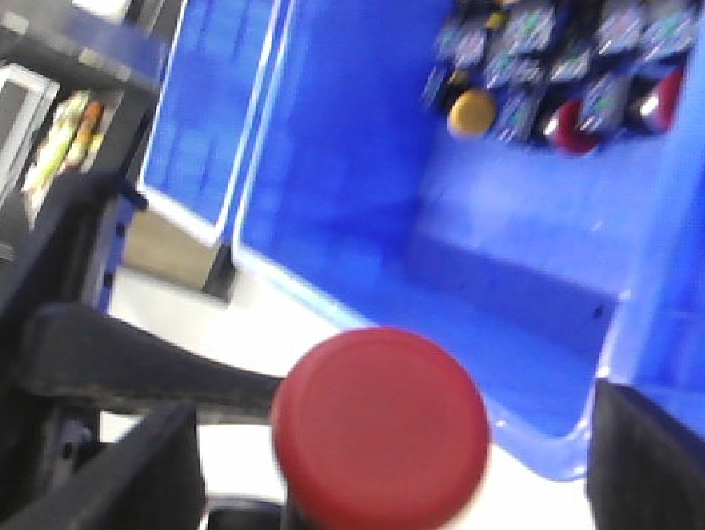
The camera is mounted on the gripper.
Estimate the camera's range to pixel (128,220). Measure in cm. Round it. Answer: That's 22 cm.
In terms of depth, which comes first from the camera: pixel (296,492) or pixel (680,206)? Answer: pixel (296,492)
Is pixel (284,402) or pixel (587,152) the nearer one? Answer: Pixel (284,402), I think.
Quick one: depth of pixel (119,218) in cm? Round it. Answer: About 22 cm from the camera.
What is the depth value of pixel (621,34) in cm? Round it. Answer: Approximately 45 cm.
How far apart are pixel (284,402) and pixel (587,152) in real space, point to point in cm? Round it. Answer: roughly 42 cm
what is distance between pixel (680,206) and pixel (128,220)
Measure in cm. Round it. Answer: Close to 17 cm.
